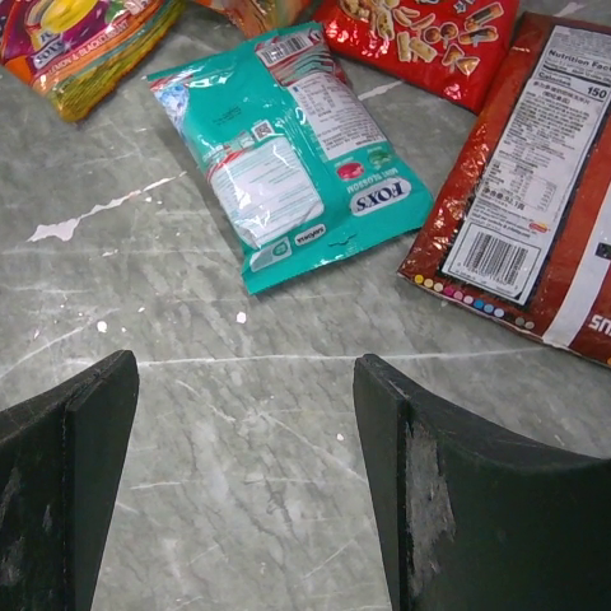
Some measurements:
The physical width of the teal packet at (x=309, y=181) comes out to 12 cm.
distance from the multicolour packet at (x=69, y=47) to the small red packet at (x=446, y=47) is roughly 27 cm
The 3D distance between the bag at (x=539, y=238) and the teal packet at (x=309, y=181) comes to 15 cm.
